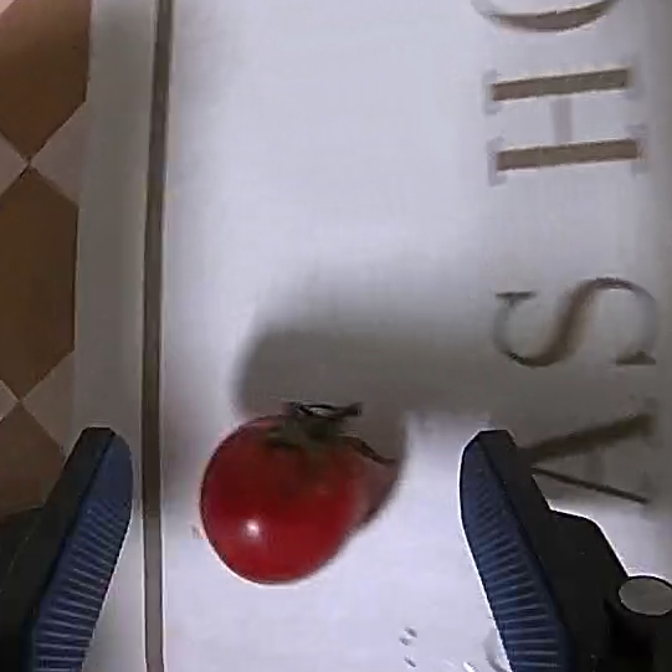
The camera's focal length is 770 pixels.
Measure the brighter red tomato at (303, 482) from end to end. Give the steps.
True size ≈ 3.2 cm
Edge pixels: (210, 544), (364, 442)
Apparent size = √((364 - 210)² + (544 - 442)²) = 185 px
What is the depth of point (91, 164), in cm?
17.6
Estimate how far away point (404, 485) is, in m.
0.136
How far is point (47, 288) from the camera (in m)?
0.178
